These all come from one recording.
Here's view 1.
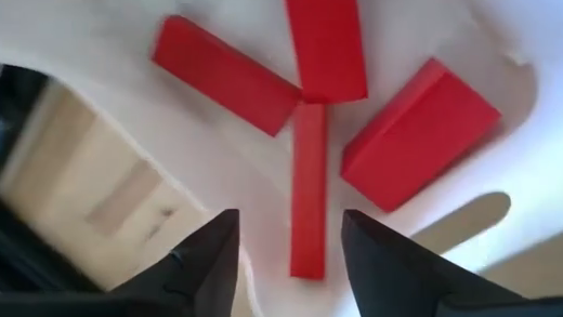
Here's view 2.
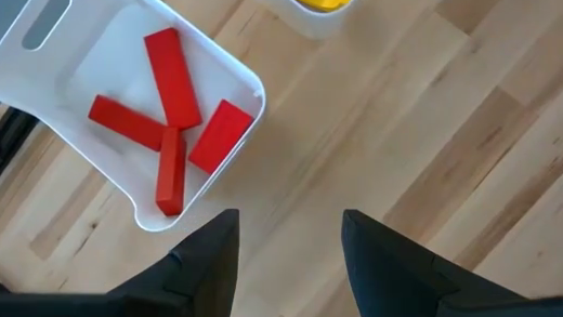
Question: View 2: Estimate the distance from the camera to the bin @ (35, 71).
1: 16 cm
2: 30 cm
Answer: 2

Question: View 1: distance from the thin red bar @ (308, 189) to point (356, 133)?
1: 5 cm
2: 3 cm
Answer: 1

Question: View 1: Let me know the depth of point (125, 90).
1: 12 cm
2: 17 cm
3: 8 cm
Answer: 2

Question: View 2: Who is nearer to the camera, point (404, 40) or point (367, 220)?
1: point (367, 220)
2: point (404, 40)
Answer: 1

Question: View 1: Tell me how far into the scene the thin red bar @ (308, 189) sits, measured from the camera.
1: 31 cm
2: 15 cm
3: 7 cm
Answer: 2

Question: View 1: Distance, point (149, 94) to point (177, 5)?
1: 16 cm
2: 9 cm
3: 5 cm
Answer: 3

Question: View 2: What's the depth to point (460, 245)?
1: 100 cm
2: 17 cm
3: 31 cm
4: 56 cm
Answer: 3

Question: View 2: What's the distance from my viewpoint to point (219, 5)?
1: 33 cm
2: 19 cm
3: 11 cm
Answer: 1

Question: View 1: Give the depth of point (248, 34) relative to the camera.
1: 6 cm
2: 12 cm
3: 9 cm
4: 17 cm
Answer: 4

